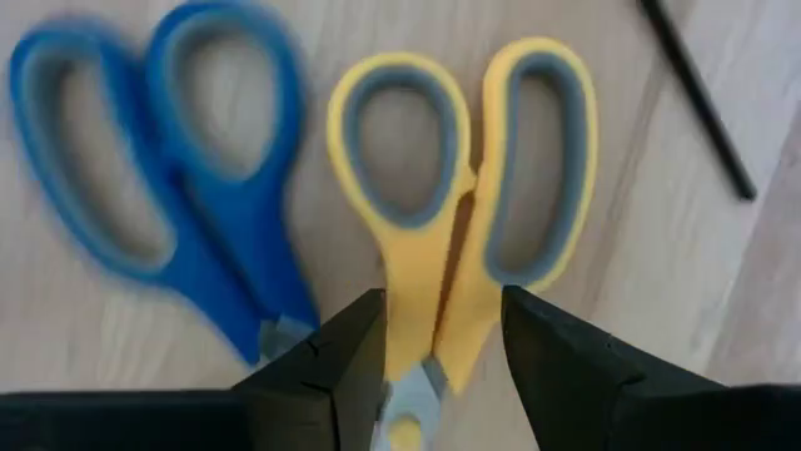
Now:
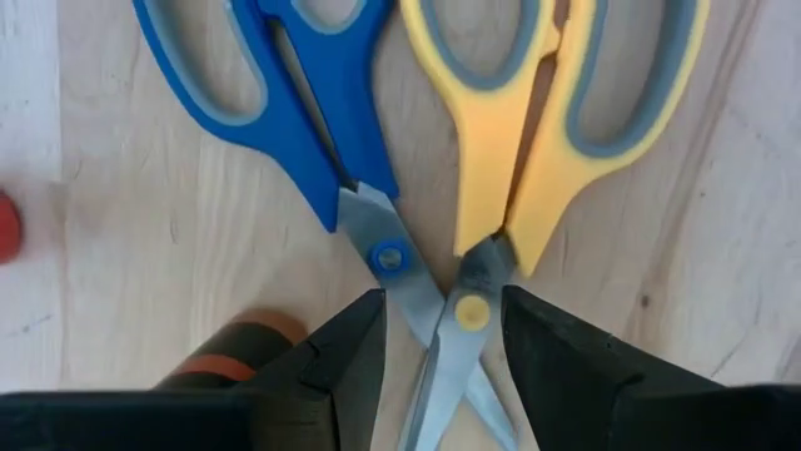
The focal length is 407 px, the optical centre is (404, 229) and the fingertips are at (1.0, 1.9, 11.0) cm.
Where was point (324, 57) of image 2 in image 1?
[237, 204]
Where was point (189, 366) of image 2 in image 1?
out of view
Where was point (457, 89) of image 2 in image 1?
[382, 225]
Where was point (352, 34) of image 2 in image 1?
[261, 178]
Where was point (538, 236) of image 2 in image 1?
[465, 357]
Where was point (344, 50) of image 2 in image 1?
[254, 194]
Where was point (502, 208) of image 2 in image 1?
[430, 335]
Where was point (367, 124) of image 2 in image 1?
[287, 263]
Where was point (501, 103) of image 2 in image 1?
[424, 238]
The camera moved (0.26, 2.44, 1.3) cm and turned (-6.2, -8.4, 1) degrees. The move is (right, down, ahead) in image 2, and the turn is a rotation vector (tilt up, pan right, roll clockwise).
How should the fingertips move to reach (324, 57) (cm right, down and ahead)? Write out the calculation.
Match in image 1: (237, 204)
Lens distortion: small
Corrected for the turn = (237, 204) rotated by (6.2, 8.4, -1) degrees = (301, 164)
Disparity in y = 164 − 57 = 107 px
Pixels from centre = 164 − 229 = -65 px
Depth = (focal length × move down − pixels from centre × move ahead) ÷ disparity = (407 × 2.44 − (-65) × 1.3) ÷ 107 = (993.08 − (-84.5)) ÷ 107 = 1077.58 ÷ 107 = 10.1 cm
Right of the camera = (x − centre x) × depth ÷ focal length = (324 − 404) × 10.1 ÷ 407 = -2.0 cm
Down from the camera = (y − centre y) × depth ÷ focal length = (57 − 229) × 10.1 ÷ 407 = -4.3 cm
Offset = (right, down, depth) − fingertips = (-2.0, -4.3, 10.1) − (1.0, 1.9, 11.0) = (-3.0, -6.2, -0.9) cm
Between the fingers? no
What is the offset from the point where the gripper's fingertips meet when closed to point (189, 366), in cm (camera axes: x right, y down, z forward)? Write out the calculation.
Match in image 1: out of view, so can't triangulate
Depth by eye ≈ 9.9 cm
Right of the camera = (x − centre x) × depth ÷ focal length = (189 − 404) × 9.9 ÷ 407 = -5.2 cm
Down from the camera = (y − centre y) × depth ÷ focal length = (366 − 229) × 9.9 ÷ 407 = 3.3 cm
Offset = (right, down, depth) − fingertips = (-5.2, 3.3, 9.9) − (1.0, 1.9, 11.0) = (-6.2, 1.4, -1.1) cm
Between the fingers? no
